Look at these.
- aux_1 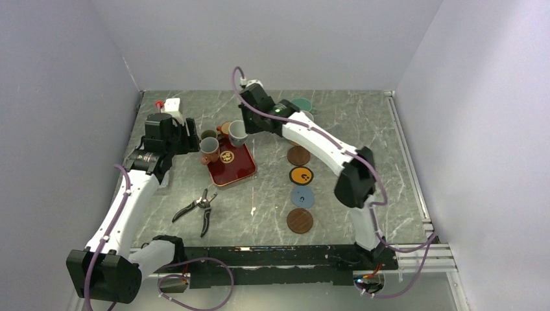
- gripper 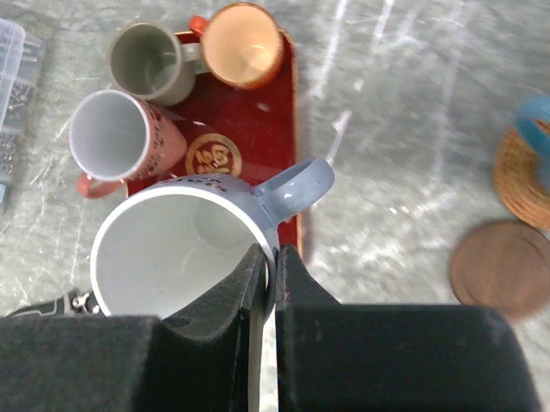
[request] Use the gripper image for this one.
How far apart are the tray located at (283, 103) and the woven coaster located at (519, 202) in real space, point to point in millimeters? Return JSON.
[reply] {"answer_mm": 224}
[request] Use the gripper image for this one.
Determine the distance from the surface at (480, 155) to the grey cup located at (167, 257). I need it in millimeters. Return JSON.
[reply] {"answer_mm": 278}
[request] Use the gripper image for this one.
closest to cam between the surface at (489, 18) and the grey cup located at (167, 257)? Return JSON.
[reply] {"answer": "grey cup located at (167, 257)"}
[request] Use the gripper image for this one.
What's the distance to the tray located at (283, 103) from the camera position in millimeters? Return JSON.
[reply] {"answer_mm": 346}
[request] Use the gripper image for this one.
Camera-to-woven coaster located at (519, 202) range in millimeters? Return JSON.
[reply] {"answer_mm": 309}
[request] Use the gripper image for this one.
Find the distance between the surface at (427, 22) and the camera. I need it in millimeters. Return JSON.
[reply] {"answer_mm": 319}
